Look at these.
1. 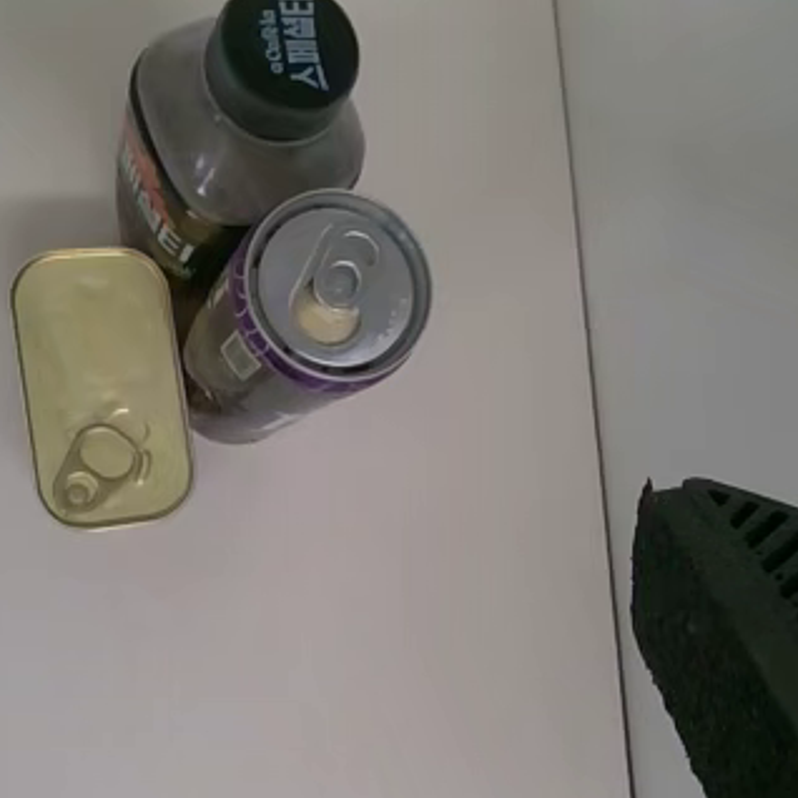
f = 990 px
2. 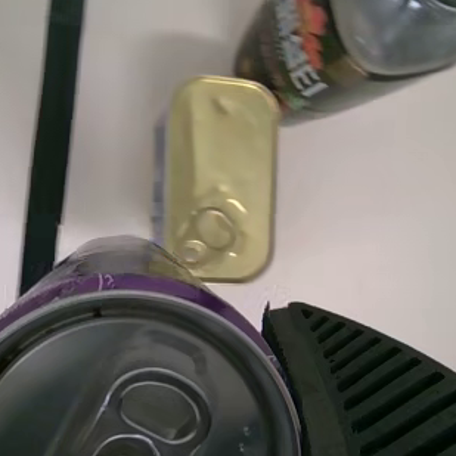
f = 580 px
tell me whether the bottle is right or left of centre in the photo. right
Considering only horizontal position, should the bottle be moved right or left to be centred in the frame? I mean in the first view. right
